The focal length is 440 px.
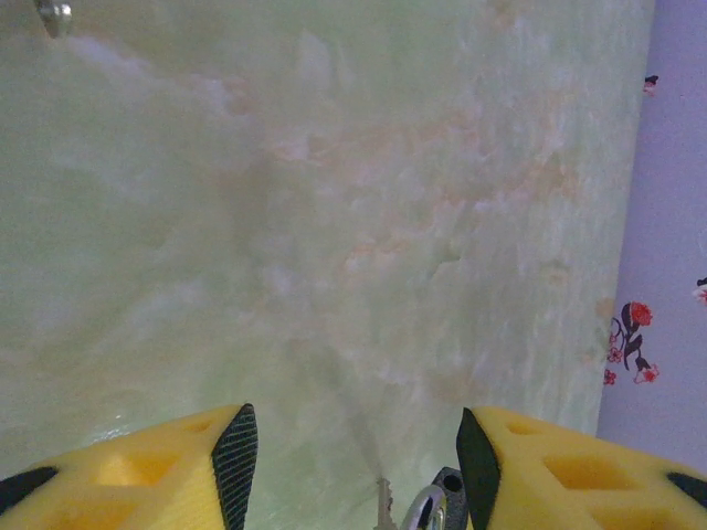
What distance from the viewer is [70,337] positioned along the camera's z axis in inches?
3.51

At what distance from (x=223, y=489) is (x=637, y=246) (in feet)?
2.03

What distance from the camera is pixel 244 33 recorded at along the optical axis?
0.11 m

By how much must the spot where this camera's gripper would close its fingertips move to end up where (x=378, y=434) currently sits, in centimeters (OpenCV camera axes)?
(0.9, 4.0, 8.2)

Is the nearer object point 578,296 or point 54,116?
point 54,116

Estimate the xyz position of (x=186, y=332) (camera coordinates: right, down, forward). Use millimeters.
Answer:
(-42, 17, 109)

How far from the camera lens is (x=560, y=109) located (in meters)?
0.30

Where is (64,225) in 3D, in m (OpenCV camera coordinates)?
(-0.058, -0.008, 0.086)

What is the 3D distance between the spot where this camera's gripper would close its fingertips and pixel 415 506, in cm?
4.9

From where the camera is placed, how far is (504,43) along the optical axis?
222mm

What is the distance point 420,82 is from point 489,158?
0.07 m

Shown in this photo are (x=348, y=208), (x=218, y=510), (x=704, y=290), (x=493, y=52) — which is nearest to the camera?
(x=218, y=510)

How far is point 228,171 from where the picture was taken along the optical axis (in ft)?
0.37

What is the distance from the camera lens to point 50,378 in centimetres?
8.7

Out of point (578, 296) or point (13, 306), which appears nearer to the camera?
point (13, 306)

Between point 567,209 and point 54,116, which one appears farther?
point 567,209

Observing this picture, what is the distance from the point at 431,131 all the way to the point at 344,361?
0.328 feet

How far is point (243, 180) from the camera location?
0.12 m

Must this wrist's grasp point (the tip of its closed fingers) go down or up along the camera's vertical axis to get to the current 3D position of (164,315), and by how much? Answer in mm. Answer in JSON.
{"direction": "up", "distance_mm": 18}

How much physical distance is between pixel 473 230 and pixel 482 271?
0.03 meters

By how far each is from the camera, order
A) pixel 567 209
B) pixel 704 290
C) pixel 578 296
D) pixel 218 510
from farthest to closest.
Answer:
pixel 704 290
pixel 578 296
pixel 567 209
pixel 218 510

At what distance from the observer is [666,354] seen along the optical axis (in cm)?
53.4

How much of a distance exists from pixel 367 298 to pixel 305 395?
0.04 metres

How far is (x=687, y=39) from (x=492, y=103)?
19.19 inches

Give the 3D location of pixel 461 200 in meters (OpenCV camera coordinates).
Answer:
(0.051, -0.031, 0.206)

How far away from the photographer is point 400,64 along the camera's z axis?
16.0 cm

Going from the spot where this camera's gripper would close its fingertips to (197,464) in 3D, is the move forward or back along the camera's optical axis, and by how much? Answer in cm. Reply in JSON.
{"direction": "back", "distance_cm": 3.1}
